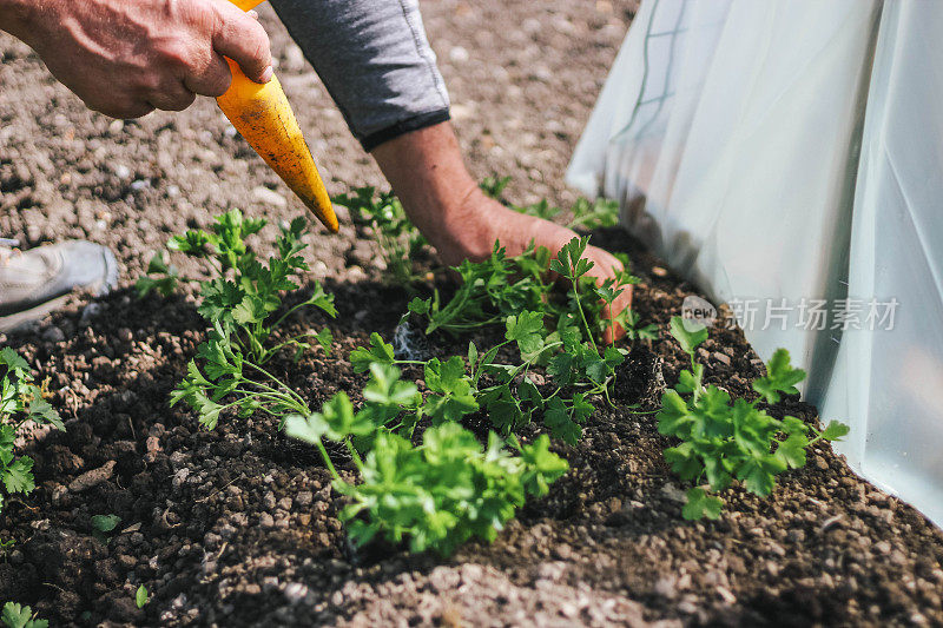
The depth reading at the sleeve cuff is 930 mm.
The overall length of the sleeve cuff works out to 90 mm.
